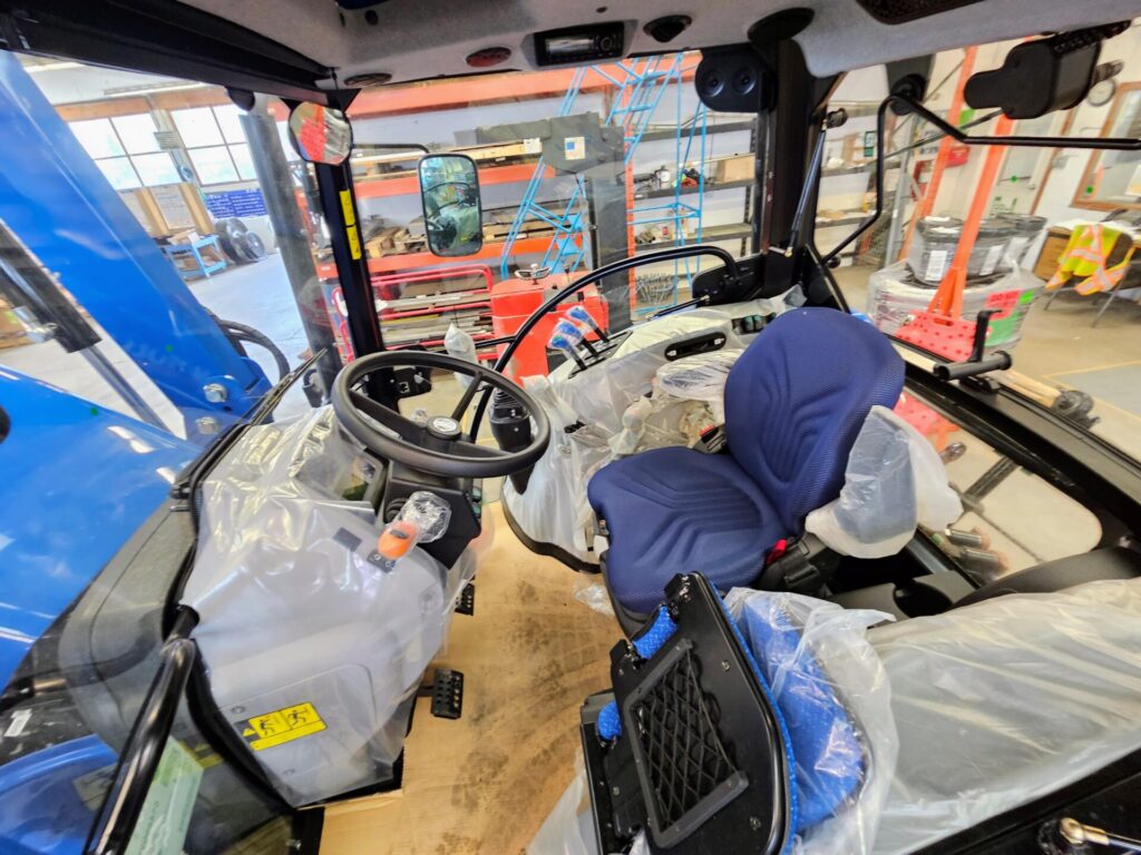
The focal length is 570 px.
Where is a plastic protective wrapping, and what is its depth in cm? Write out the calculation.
Location: (313, 609)
Edges: (279, 424), (343, 790)
Size in the image = √((343 - 279)² + (790 - 424)²) = 372 px
Physical size ≈ 68.3 cm
Depth = focal length · physical size / size in the image = 570 · 68.3 / 372 = 104.7 cm
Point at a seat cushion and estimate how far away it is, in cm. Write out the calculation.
Location: (807, 404)
Edges: (768, 497), (846, 313)
Size in the image = √((846 - 768)² + (497 - 313)²) = 200 px
Physical size ≈ 45.0 cm
Depth = focal length · physical size / size in the image = 570 · 45.0 / 200 = 128.2 cm
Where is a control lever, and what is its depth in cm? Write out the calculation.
Location: (977, 354)
Edges: (953, 379), (997, 311)
Size in the image = √((997 - 953)² + (379 - 311)²) = 81 px
Physical size ≈ 19.8 cm
Depth = focal length · physical size / size in the image = 570 · 19.8 / 81 = 139.3 cm
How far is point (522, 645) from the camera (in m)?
1.653
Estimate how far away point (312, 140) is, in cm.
147.9
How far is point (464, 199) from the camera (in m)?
1.794
